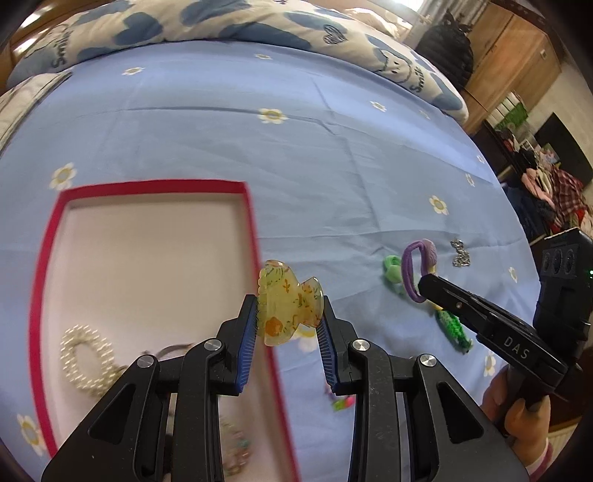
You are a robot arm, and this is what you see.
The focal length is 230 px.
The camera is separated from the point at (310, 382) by 17 cm.
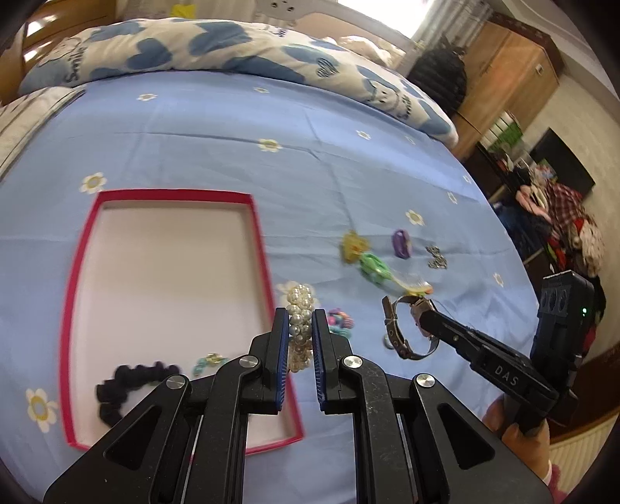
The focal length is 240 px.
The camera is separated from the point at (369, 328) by 28 cm.
